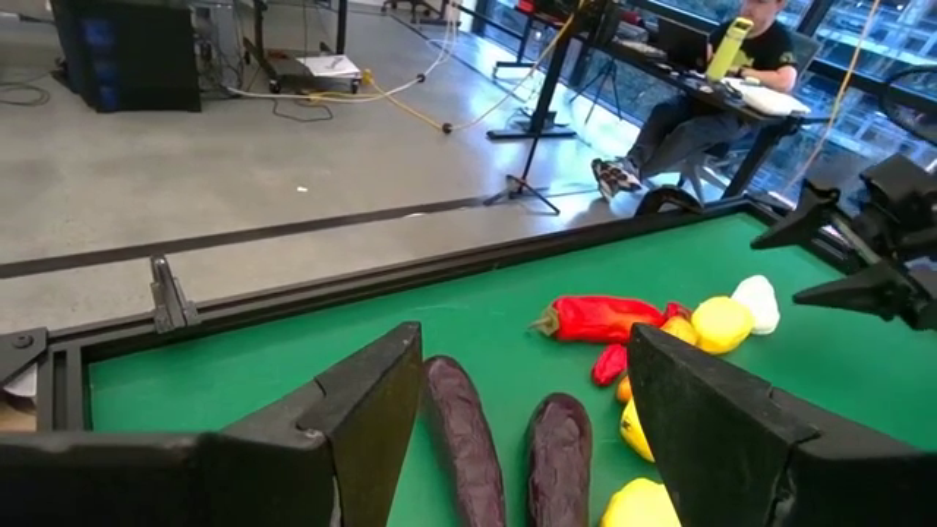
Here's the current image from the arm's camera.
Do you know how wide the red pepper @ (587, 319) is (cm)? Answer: About 3.9 centimeters, judging by the image.
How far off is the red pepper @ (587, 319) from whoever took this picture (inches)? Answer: 15.7 inches, roughly.
